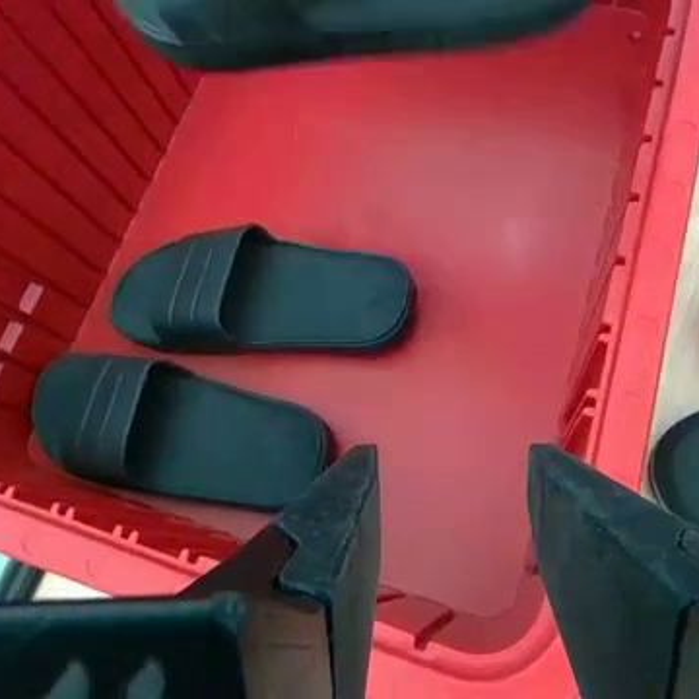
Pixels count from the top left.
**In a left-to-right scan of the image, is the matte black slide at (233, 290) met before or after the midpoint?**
before

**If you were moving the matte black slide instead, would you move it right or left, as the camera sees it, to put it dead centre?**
right

